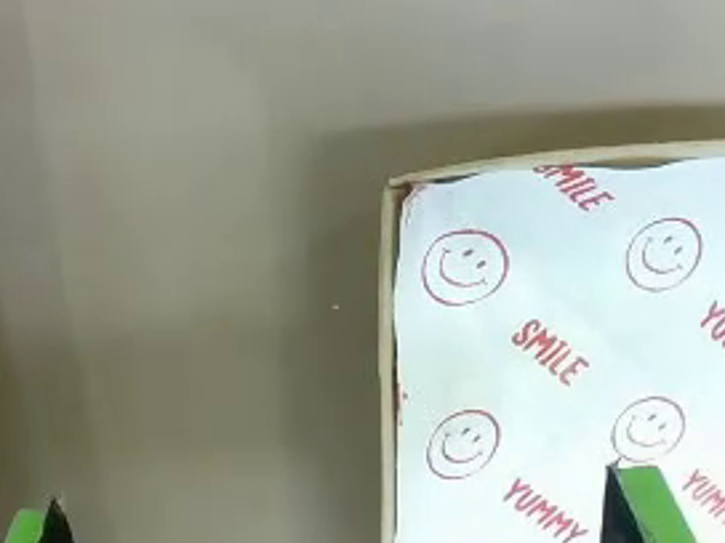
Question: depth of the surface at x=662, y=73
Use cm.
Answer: 19.3 cm

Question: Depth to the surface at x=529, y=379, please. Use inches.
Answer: 8.5 in

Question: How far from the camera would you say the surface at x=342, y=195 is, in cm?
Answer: 19.9 cm

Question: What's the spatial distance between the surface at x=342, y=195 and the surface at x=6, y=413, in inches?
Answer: 3.7 in

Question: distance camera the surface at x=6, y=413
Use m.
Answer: 0.212 m

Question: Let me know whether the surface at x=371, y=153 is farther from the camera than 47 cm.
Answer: No

